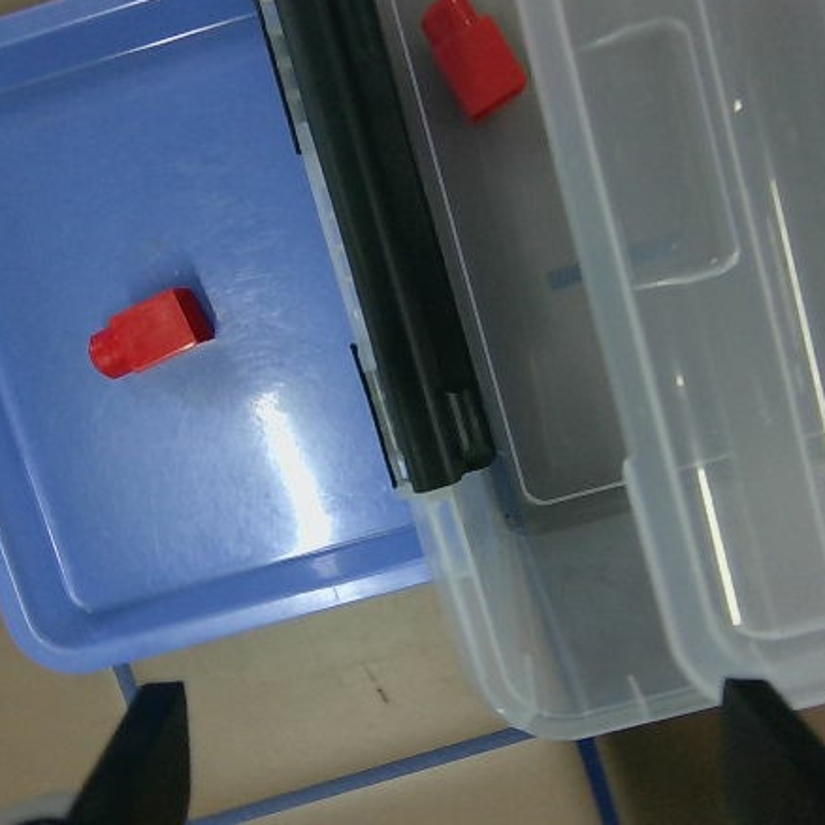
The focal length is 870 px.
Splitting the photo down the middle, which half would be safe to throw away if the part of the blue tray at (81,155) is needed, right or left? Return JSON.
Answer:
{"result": "right"}
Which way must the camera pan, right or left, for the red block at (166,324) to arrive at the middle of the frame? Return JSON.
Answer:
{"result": "left"}
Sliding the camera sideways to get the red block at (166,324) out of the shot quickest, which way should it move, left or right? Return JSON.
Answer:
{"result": "right"}
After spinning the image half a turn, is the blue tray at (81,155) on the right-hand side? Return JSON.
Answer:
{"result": "yes"}
